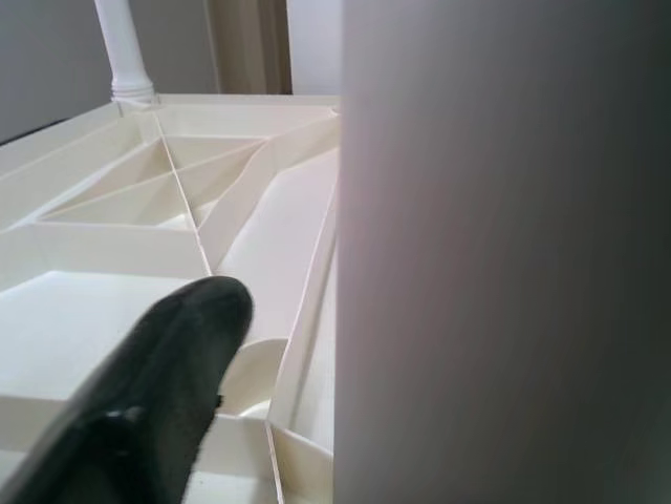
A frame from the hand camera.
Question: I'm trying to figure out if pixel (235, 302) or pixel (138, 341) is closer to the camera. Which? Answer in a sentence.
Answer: In this photo, of pixel (235, 302) and pixel (138, 341), the one closer to the camera is pixel (138, 341).

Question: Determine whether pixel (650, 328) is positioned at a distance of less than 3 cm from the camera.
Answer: no

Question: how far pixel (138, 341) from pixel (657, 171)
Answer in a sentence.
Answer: As the crow flies, pixel (138, 341) to pixel (657, 171) is 6.9 cm.

